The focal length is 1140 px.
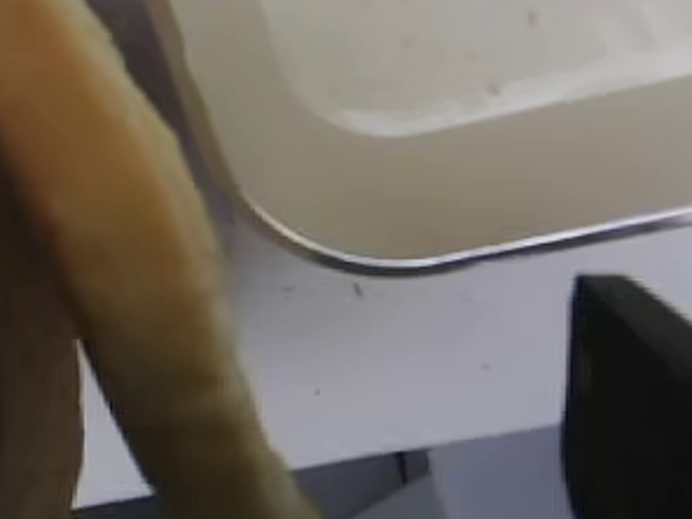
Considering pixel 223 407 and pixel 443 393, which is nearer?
pixel 223 407

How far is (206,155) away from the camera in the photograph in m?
0.163

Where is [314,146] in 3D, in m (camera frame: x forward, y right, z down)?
(0.181, -0.005, -0.018)

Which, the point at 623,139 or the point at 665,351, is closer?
the point at 665,351

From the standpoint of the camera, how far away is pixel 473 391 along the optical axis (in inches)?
8.77

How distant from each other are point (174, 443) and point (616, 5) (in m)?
0.102

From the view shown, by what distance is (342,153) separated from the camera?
0.601 ft

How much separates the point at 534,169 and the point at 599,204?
0.012 metres

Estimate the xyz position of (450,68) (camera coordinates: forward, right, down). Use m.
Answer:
(0.181, 0.017, -0.030)

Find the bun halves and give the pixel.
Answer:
(40, 398)

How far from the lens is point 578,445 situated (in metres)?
0.118

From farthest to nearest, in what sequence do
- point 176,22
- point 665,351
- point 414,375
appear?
point 414,375 > point 176,22 > point 665,351

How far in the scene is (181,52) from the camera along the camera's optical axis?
0.154m

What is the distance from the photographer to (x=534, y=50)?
0.179 metres

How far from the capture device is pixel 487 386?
0.729ft

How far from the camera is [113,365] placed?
0.366 ft

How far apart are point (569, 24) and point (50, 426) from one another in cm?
9.8

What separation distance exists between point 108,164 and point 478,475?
1.262 feet
